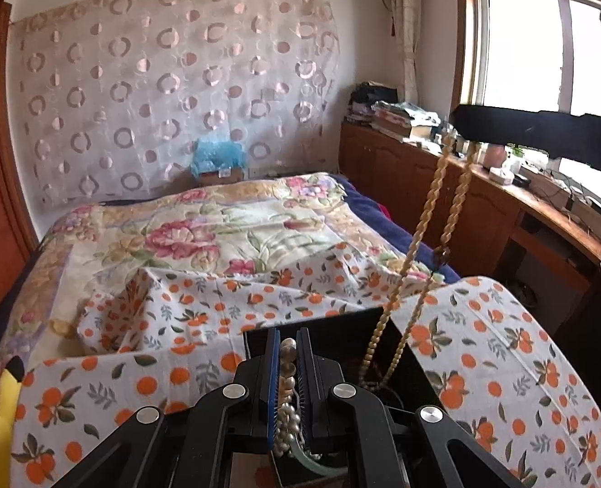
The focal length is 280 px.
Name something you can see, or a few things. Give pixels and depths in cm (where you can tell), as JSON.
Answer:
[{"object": "floral bed", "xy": [207, 231], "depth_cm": 99.3}, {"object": "wooden counter", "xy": [516, 194], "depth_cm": 99.8}, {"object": "long pearl necklace", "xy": [288, 394]}, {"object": "green bangle", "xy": [312, 462]}, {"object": "orange-print cloth", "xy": [494, 367], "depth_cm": 24.6}, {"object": "black jewelry box", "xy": [337, 326], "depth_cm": 23.5}]

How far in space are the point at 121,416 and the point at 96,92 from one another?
1.927 metres

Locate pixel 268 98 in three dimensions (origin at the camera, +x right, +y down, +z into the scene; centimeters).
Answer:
(-21.6, -103.7, 178.2)

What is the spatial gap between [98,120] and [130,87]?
29.7 cm

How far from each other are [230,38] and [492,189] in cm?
178.5

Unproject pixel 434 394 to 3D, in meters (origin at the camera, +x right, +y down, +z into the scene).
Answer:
(0.101, 0.109, 0.169)

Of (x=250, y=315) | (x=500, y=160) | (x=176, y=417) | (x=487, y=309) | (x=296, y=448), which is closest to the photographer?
(x=176, y=417)

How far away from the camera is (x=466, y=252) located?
1294 millimetres

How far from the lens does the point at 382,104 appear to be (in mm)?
1632

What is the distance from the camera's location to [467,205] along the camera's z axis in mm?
1246

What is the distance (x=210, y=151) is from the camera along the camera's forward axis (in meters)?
1.800

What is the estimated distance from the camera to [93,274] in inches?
28.34

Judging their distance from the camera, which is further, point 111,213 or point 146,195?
point 146,195

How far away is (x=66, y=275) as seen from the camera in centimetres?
65.3

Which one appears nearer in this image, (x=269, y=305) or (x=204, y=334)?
(x=204, y=334)

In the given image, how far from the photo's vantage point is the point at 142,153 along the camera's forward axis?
1.605m

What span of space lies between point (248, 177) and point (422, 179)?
3.926ft

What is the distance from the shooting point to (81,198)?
4.978 feet
